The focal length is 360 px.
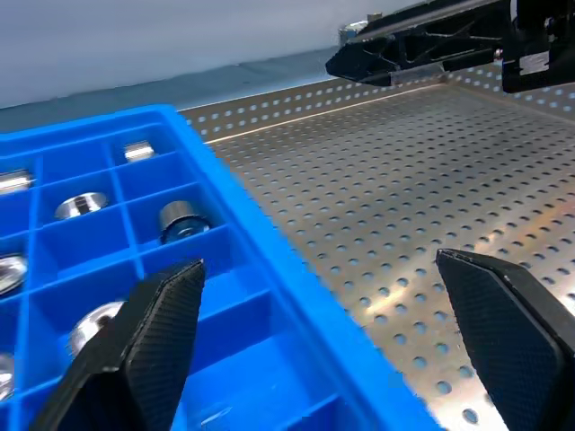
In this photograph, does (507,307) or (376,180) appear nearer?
(507,307)

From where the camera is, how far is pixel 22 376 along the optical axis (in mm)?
125

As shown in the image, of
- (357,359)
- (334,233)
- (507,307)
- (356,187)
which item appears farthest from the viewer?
(356,187)

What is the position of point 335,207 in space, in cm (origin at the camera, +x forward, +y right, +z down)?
(29.4, 3.9, -0.9)

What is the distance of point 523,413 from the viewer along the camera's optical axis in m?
0.068

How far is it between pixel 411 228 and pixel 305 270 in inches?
5.98

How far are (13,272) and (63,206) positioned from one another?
57mm

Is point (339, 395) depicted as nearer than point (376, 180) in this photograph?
Yes

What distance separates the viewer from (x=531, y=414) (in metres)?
0.065

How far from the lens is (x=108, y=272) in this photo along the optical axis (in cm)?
17.4

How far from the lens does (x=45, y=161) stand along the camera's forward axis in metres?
0.261

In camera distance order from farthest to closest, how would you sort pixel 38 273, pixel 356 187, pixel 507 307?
pixel 356 187 → pixel 38 273 → pixel 507 307

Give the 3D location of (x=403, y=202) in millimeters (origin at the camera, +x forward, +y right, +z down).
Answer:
(297, 96, -14)

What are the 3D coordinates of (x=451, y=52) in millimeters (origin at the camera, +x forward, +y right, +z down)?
(145, 67, -69)

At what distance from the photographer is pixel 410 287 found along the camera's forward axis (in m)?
0.225

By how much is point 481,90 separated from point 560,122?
0.111m

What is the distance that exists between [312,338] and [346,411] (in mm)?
27

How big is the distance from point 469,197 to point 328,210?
122 mm

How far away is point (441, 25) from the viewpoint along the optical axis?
138 mm

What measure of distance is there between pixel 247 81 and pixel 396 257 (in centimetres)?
42.2

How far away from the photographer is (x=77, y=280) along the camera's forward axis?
0.556ft

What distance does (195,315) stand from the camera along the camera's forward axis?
0.312 feet

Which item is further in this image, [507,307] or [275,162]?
[275,162]
